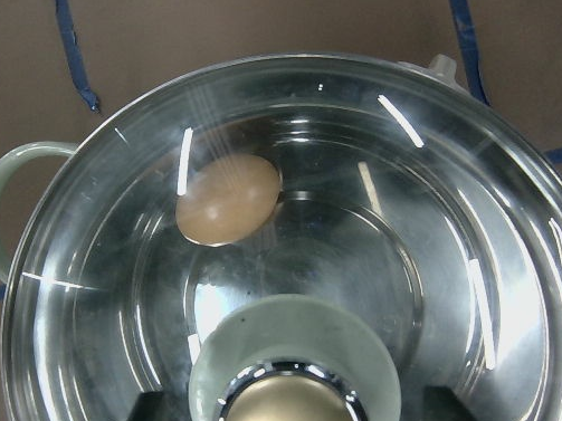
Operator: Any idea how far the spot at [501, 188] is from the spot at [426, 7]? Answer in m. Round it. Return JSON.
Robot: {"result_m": 0.16}
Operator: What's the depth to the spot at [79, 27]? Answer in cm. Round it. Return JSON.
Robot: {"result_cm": 33}
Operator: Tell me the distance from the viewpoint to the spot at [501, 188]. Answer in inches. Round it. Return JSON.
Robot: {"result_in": 8}
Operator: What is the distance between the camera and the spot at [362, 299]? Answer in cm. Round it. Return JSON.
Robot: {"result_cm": 29}
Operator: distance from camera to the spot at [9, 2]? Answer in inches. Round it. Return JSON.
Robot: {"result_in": 13}
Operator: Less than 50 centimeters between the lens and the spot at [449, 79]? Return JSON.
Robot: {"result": true}
